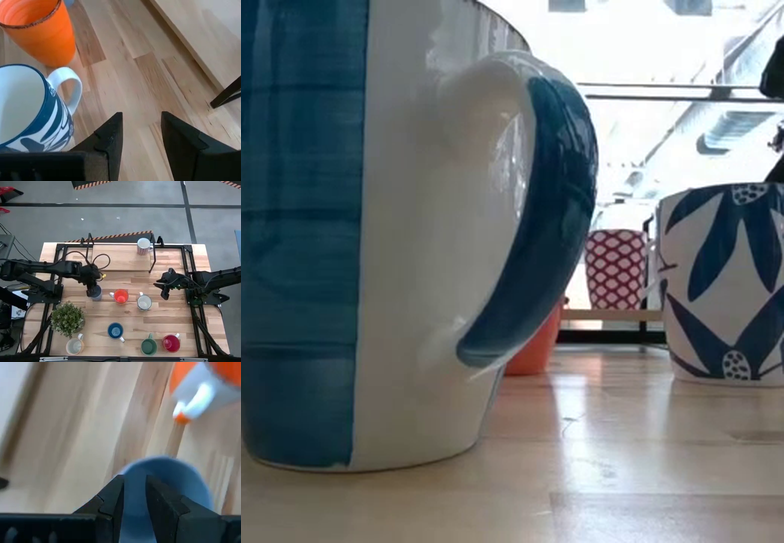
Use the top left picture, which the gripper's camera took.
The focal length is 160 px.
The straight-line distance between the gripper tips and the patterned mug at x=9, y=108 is 6.2 in.
